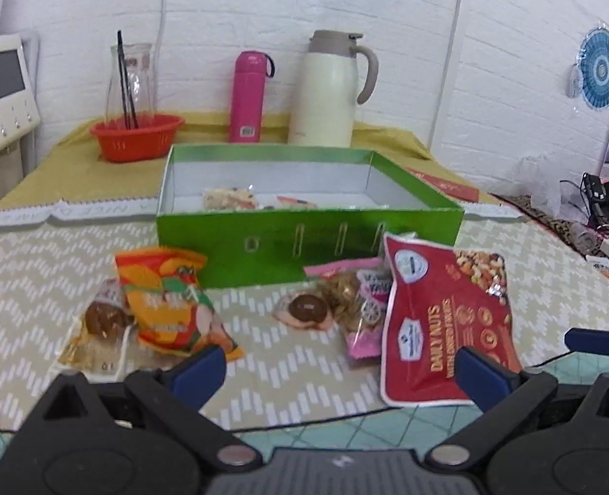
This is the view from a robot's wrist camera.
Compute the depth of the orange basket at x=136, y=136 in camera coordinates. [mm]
539 millimetres.
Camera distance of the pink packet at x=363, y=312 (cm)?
24.1 centimetres.
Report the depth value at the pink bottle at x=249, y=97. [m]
0.656 metres.
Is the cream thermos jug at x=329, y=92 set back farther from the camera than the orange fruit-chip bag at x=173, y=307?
Yep.
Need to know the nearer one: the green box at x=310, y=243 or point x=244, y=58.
The green box at x=310, y=243.
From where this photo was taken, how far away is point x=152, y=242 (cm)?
34.7 centimetres.
